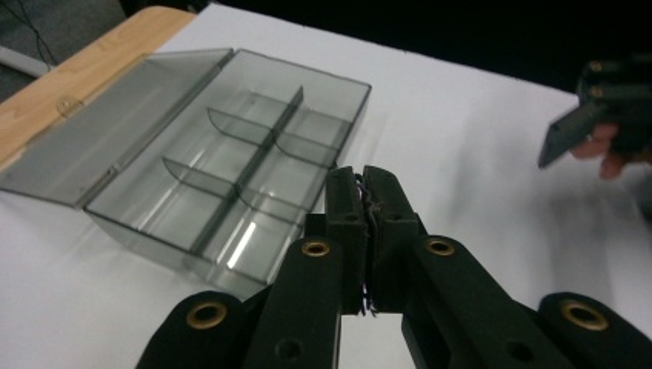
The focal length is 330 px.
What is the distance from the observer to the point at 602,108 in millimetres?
181

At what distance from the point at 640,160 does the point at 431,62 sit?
0.730ft

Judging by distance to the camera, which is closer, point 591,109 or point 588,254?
point 591,109

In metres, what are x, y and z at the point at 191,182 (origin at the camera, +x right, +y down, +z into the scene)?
(-0.101, -0.002, 0.249)

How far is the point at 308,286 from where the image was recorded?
0.199 feet

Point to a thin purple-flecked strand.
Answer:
(365, 206)

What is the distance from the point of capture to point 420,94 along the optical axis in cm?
34.3

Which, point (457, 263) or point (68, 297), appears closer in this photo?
point (457, 263)

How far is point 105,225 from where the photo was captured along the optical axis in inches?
7.65

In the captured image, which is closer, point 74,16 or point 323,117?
point 323,117

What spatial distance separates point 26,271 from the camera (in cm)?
21.2

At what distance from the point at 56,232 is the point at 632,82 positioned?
1.221 feet

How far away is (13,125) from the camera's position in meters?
0.306

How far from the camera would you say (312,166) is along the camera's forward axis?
0.902 ft

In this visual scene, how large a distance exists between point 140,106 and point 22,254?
0.147 m

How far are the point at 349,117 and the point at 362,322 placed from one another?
0.574 feet

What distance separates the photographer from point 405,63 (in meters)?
0.372

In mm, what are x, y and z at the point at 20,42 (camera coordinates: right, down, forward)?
(-1110, -519, 1208)
